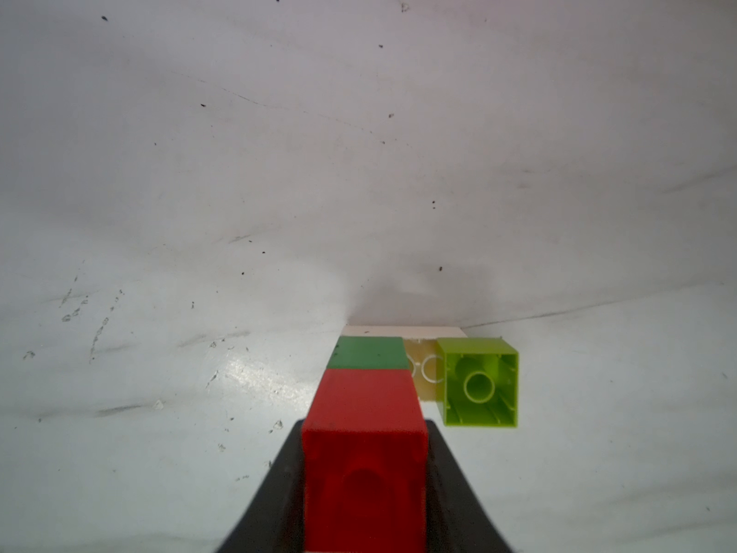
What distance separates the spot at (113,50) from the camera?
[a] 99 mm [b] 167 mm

[b]

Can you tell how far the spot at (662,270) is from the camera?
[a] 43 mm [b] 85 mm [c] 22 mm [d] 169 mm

[d]

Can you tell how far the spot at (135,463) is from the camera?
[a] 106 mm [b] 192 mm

[b]

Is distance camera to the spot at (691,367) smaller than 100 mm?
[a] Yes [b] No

[b]

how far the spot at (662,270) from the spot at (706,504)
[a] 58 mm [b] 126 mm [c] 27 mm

[b]

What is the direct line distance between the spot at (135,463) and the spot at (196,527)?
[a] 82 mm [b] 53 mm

[b]

